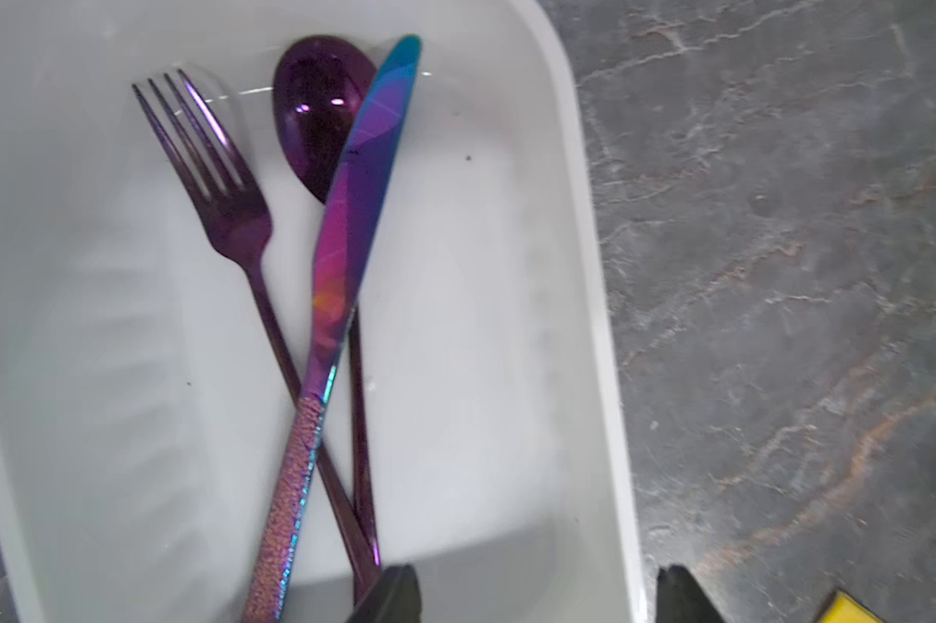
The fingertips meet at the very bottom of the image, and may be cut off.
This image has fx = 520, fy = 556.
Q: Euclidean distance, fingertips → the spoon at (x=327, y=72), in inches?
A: 6.4 in
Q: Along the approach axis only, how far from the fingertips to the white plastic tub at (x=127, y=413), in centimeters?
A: 9.0 cm
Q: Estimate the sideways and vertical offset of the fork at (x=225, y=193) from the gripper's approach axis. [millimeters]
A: 110 mm to the left / 38 mm up
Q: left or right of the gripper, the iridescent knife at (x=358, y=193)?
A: left
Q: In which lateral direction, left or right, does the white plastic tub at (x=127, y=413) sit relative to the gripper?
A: left
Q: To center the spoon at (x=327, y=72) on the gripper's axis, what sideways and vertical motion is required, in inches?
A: 2.7 in to the left / 3.0 in up
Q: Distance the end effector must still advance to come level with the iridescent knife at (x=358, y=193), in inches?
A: 4.5 in
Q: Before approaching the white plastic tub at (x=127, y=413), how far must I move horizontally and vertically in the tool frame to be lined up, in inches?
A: 5.7 in to the left / 1.1 in down
